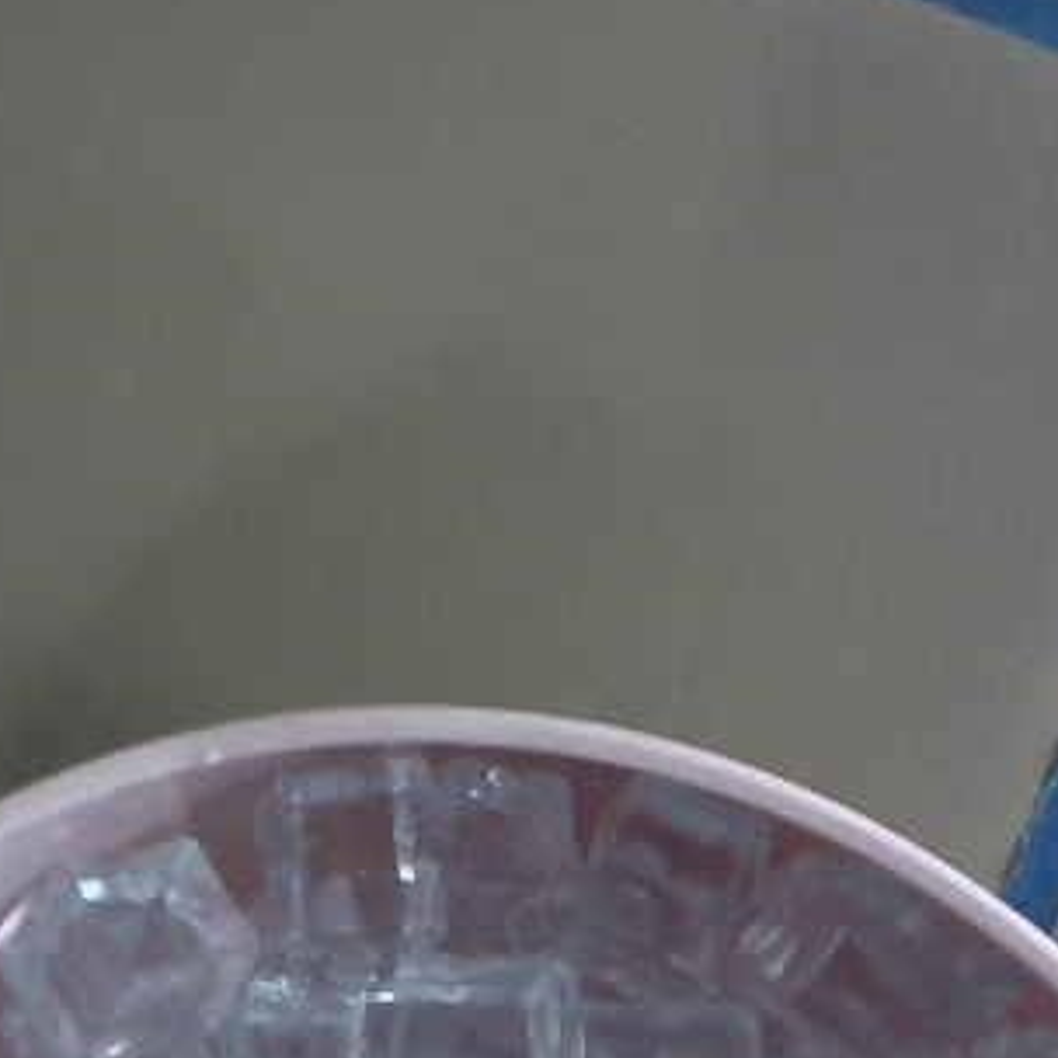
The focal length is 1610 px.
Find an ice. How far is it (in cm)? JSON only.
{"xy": [123, 955], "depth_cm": 20.8}
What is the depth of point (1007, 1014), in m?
0.19
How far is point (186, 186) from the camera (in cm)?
27.2
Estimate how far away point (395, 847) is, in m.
0.21
